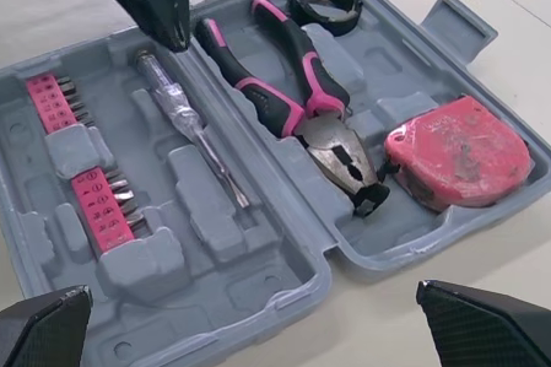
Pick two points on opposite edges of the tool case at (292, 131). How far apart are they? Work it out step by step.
True size ≈ 26.0 cm
Edges: (12, 260), (489, 42)
Size in pixels = √((489 − 12)² + (260 − 42)²) = 524 px
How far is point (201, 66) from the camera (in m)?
0.272
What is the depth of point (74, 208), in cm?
22.9
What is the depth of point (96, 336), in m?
0.201
